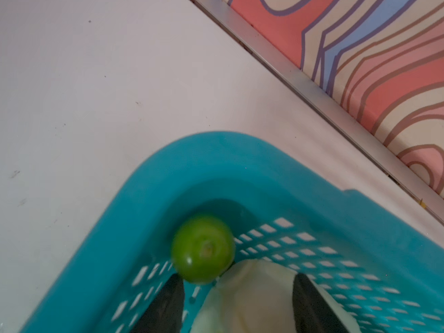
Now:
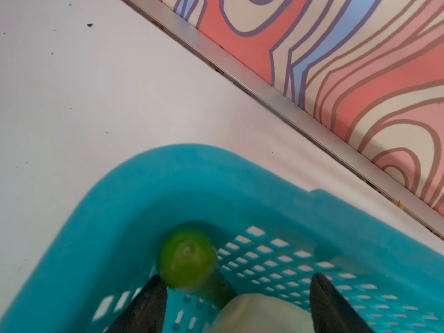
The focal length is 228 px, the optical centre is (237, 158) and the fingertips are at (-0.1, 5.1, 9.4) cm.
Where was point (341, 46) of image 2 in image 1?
[380, 31]
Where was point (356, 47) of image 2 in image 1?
[397, 32]
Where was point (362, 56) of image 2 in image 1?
[402, 43]
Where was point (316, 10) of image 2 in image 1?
out of view
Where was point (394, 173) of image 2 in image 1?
[420, 171]
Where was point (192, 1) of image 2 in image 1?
out of view
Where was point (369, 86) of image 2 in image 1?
[405, 76]
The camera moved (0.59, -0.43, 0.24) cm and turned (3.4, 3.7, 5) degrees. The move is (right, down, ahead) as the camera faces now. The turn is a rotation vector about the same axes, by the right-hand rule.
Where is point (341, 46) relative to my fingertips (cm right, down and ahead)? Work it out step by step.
In image 1: (380, 31)
Lens distortion: small
Without the rotation = (380, 31) rotated by (-3.4, -3.7, -5) degrees = (346, 42)
Disparity in x = 346 - 341 = 5 px, too small to triangulate
Depth by eye ≈ 17.9 cm
Right of the camera ≈ 8.2 cm
Down from the camera ≈ -8.2 cm
Offset = (right, down, depth) - fingertips = (8.2, -8.2, 17.9) - (-0.1, 5.1, 9.4) = (8.3, -13.3, 8.5) cm
If I closed now, would that point be between the fingertips? no
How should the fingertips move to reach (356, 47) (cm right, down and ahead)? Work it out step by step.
In image 1: (397, 32)
Lens distortion: small
Without the rotation = (397, 32) rotated by (-3.4, -3.7, -5) degrees = (361, 42)
Disparity in x = 361 - 356 = 5 px, too small to triangulate
Depth by eye ≈ 17.5 cm
Right of the camera ≈ 9.2 cm
Down from the camera ≈ -8.0 cm
Offset = (right, down, depth) - fingertips = (9.2, -8.0, 17.5) - (-0.1, 5.1, 9.4) = (9.3, -13.1, 8.1) cm
If I closed now, would that point be between the fingertips? no
